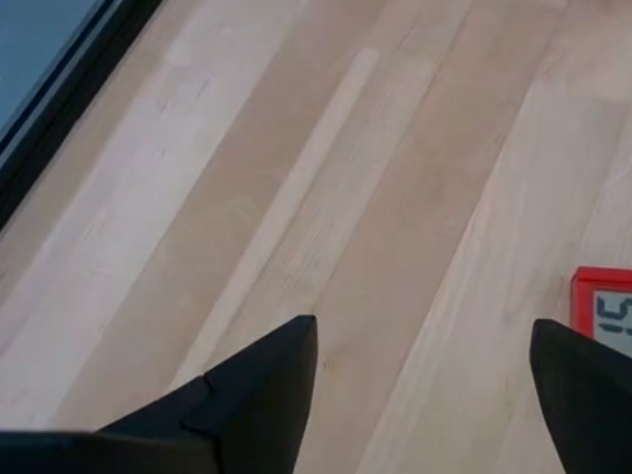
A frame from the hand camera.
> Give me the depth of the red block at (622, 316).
About 6.7 inches.
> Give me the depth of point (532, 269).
About 7.9 inches.
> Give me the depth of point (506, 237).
About 8.2 inches.
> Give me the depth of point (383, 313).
About 8.4 inches.
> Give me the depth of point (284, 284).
About 9.2 inches.
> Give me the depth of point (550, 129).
About 8.7 inches.
